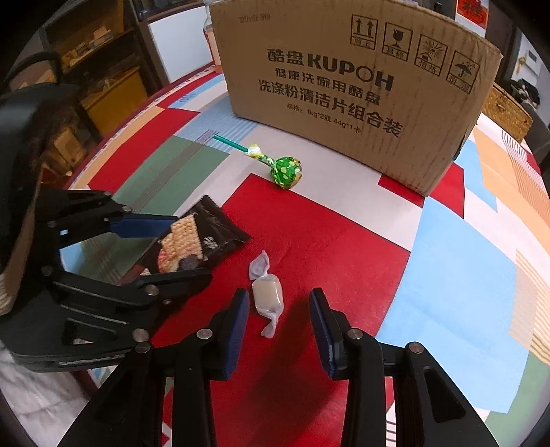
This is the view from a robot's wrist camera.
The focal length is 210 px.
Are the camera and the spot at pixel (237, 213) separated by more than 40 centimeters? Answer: No.
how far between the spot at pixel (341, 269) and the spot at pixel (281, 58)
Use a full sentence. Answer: Between the spot at pixel (341, 269) and the spot at pixel (281, 58), the distance is 17.2 centimeters.
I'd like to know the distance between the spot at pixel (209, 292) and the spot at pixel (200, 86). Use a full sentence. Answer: The real-world distance between the spot at pixel (209, 292) and the spot at pixel (200, 86) is approximately 37.1 centimeters.
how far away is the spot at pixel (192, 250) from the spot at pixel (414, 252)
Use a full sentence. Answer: distance from the spot at pixel (414, 252) to the spot at pixel (192, 250) is roughly 16.3 centimeters
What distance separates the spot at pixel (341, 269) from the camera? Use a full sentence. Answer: The scene depth at the spot at pixel (341, 269) is 14.0 centimeters.
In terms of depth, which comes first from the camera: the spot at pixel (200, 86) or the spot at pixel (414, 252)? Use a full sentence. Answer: Of the spot at pixel (414, 252) and the spot at pixel (200, 86), the one nearer the lens is the spot at pixel (414, 252).
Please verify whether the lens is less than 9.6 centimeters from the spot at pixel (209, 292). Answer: No.
